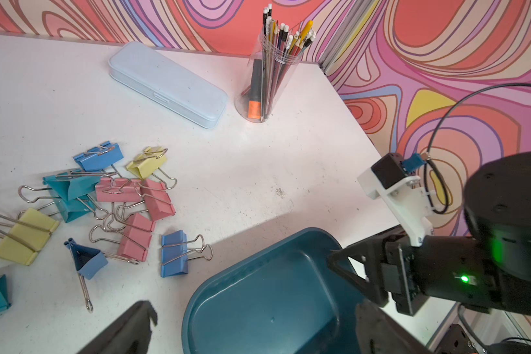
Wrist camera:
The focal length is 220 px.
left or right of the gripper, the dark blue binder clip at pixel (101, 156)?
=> Left
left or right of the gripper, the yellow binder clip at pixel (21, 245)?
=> Left
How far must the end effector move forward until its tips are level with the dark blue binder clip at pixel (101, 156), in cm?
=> About 22.5 centimeters
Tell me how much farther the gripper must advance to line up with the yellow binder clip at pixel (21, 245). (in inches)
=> About 4.7 inches
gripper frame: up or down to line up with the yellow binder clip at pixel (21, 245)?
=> Down
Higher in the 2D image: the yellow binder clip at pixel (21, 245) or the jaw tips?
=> The yellow binder clip at pixel (21, 245)
